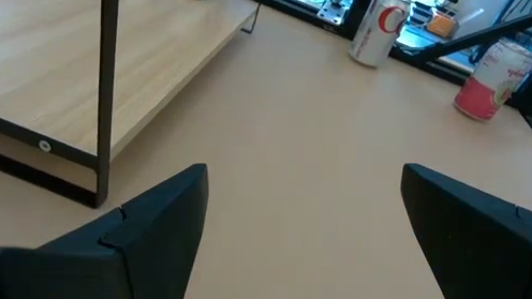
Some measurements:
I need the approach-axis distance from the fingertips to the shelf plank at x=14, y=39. Something like 17.8 centimetres.
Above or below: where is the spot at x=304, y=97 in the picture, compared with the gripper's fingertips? In the picture, the spot at x=304, y=97 is above the gripper's fingertips.
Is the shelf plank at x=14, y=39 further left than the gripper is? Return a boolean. true
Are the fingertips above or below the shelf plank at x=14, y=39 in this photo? In the photo, the fingertips are below the shelf plank at x=14, y=39.
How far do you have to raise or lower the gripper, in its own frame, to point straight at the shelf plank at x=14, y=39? Move the gripper 2.2 centimetres up.
